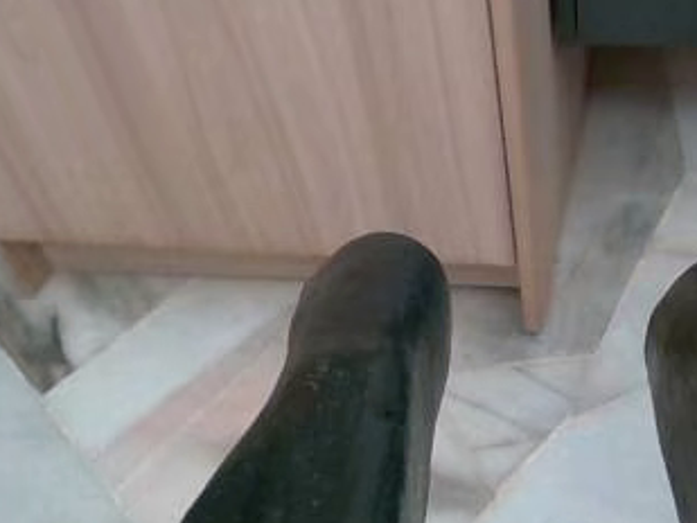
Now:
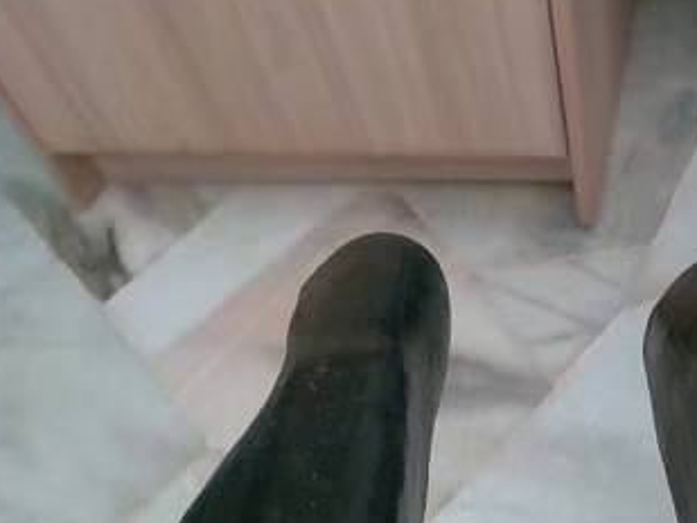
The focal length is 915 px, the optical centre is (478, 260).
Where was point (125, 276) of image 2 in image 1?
[67, 367]
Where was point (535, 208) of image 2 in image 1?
[482, 313]
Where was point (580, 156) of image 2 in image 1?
[528, 262]
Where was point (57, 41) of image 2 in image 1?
[15, 133]
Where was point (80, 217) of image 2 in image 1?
[24, 305]
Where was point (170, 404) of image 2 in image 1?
[106, 502]
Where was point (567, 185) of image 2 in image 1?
[514, 291]
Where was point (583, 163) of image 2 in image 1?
[530, 268]
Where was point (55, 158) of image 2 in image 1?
[2, 245]
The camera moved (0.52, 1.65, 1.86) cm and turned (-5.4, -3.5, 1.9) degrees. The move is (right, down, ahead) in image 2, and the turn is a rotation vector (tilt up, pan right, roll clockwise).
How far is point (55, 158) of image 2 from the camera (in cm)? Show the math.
Same point in image 1: (2, 245)
Lens distortion: small
Corrected for the turn = (2, 245) rotated by (5.4, 3.5, -1.9) degrees = (67, 175)
Disparity in y = 175 - 158 = 17 px
Pixels from centre = 175 - 260 = -85 px
Depth = (focal length · move down - pixels from centre · move ahead) / disparity = (915 · 1.65 - (-85) · 1.86) / 17 = (1509.75 - (-158.1)) / 17 = 1667.85 / 17 = 98.1 cm
